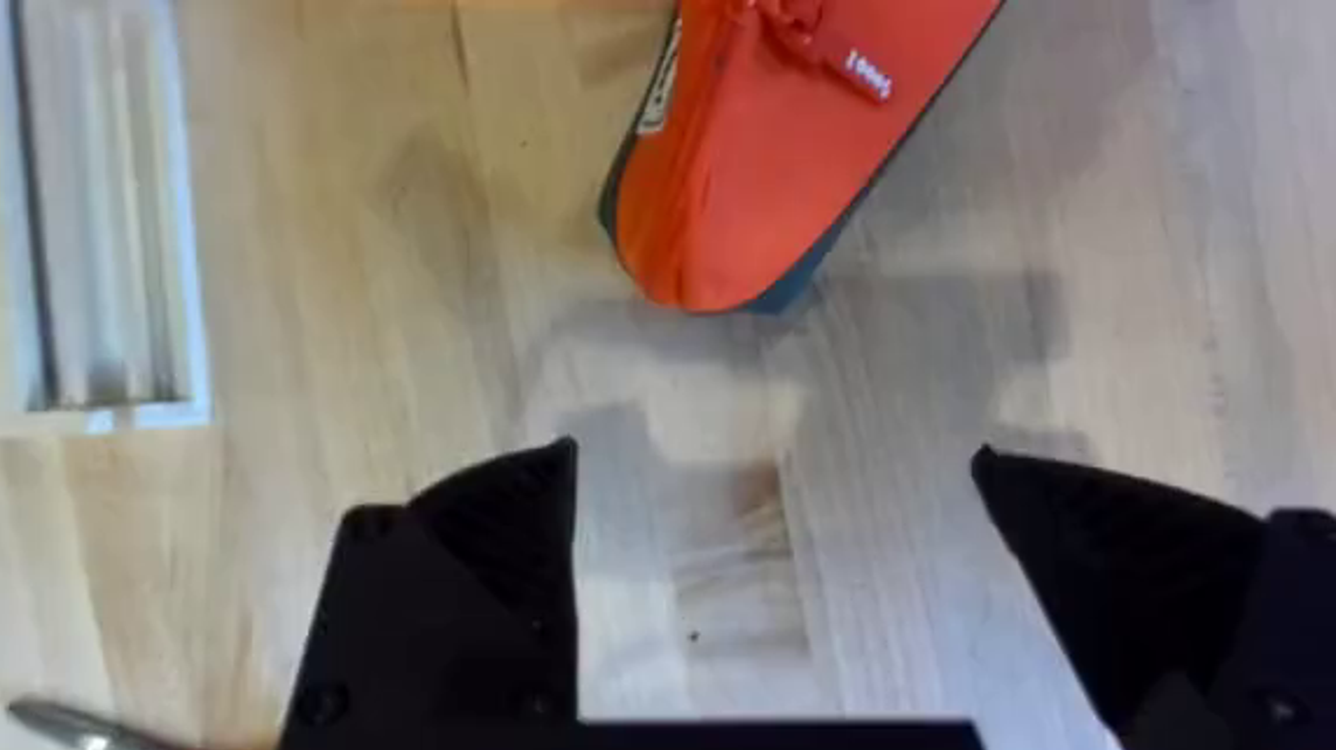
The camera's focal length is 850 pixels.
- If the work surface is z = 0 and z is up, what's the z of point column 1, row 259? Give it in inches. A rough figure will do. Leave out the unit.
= 2
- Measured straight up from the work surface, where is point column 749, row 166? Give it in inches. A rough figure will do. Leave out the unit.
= 3
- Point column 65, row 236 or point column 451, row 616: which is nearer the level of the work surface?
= point column 65, row 236
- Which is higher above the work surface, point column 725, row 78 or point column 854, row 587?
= point column 725, row 78
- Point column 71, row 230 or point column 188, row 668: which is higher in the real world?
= point column 71, row 230
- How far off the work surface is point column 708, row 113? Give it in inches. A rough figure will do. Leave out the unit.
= 3
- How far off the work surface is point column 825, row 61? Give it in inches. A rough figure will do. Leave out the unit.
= 3
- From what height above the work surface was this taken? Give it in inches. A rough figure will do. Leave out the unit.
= 12
